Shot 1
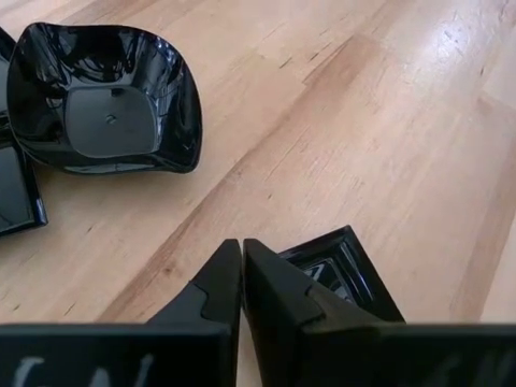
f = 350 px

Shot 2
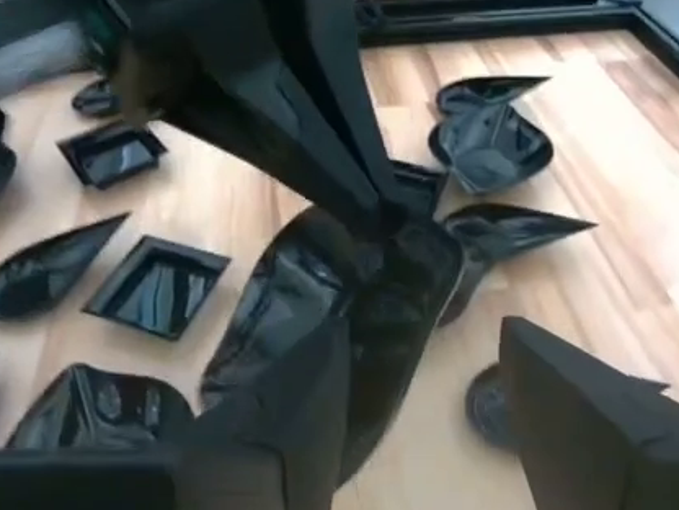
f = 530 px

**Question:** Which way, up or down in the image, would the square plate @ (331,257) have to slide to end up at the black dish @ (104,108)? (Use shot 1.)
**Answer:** up

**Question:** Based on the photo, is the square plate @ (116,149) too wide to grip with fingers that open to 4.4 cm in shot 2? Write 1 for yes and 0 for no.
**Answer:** 1

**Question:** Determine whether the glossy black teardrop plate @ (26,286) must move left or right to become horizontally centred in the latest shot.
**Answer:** right

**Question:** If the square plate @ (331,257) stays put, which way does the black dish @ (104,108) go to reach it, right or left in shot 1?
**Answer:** right

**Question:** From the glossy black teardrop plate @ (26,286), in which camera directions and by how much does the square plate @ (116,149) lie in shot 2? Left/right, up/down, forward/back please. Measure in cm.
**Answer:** 1.2 right / 9.6 up / 8.3 forward

